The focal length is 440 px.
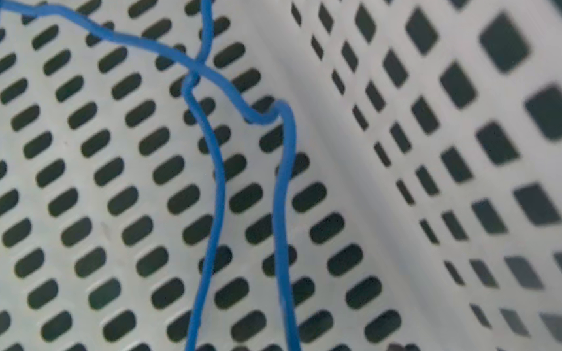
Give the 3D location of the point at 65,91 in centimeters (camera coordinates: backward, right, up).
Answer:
(-14.1, -6.6, 2.5)

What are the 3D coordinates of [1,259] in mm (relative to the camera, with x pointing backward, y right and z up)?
(-138, -80, -22)

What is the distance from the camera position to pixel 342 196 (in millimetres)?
123

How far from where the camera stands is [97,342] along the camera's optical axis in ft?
0.435

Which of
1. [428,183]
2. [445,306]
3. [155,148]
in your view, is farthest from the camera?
[155,148]

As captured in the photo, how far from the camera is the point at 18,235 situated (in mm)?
141

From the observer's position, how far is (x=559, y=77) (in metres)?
0.048

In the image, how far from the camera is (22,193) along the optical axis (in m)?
0.139

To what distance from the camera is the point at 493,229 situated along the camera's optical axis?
0.079m

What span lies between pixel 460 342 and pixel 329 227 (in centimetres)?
4.3

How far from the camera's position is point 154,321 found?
0.427 ft

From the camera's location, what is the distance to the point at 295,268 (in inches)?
4.90

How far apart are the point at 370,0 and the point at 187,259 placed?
85mm

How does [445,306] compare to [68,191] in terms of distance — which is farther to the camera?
[68,191]

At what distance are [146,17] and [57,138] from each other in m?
0.044

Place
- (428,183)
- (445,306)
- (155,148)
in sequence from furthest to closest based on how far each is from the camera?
(155,148) > (445,306) > (428,183)

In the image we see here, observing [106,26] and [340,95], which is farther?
[106,26]

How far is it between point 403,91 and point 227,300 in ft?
0.252

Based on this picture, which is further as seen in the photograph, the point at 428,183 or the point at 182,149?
the point at 182,149

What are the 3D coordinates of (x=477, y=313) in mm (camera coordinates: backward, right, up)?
(-103, 46, -29)

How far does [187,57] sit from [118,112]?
26mm

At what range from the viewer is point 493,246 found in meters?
0.082

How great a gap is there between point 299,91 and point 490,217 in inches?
2.53
